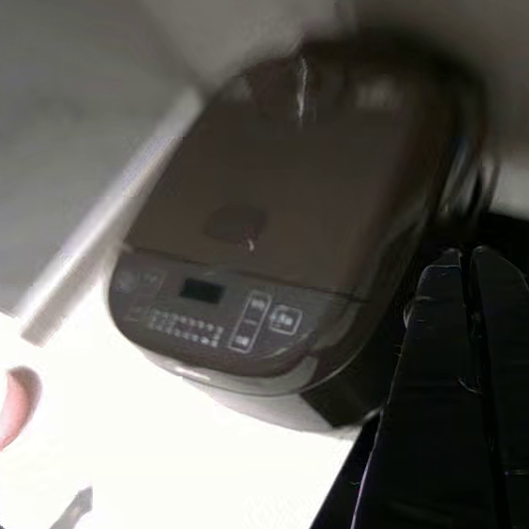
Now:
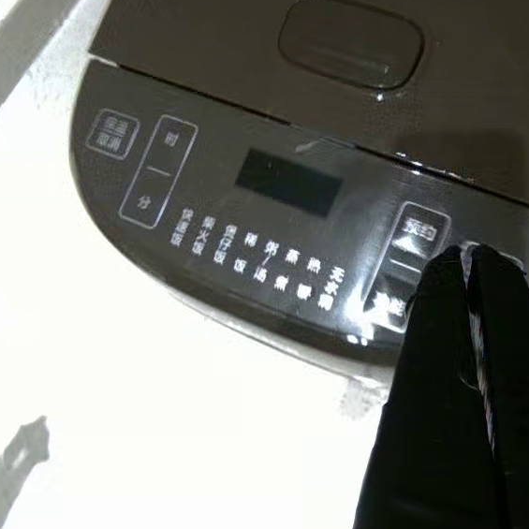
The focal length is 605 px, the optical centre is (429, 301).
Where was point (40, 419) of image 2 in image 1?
[89, 488]
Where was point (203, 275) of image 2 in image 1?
[162, 341]
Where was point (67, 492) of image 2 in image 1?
[103, 528]
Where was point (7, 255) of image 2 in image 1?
[80, 380]
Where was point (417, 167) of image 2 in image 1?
[258, 275]
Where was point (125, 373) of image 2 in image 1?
[145, 445]
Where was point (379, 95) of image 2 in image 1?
[243, 245]
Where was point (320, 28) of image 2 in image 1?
[222, 218]
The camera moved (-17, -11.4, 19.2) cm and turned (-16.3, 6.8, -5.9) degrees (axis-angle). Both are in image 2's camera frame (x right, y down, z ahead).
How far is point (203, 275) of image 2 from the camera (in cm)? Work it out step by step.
Same point in image 1: (162, 341)
Lens distortion: small
With the camera's turn undone = (162, 341) rotated by (16.3, -6.8, 5.9) degrees = (67, 129)
Shift in y = 129 - 275 = -146 px
Pixels from centre = 129 - 301 = -172 px
Depth = (focal length * move down - pixels from centre * move ahead) / shift = (605 * (-11.4) - (-172) * 19.2) / (-146) = (-6897 - (-3302.4)) / (-146) = -3594.6 / (-146) = 24.6 cm
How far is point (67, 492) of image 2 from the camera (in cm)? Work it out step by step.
Same point in image 1: (103, 528)
Lens distortion: small
With the camera's turn undone = (103, 528) rotated by (16.3, -6.8, 5.9) degrees = (12, 318)
Shift in y = 318 - 492 = -174 px
Pixels from centre = 318 - 301 = 17 px
Depth = (focal length * move down - pixels from centre * move ahead) / shift = (605 * (-11.4) - 17 * 19.2) / (-174) = (-6897 - 326.4) / (-174) = -7223.4 / (-174) = 41.5 cm
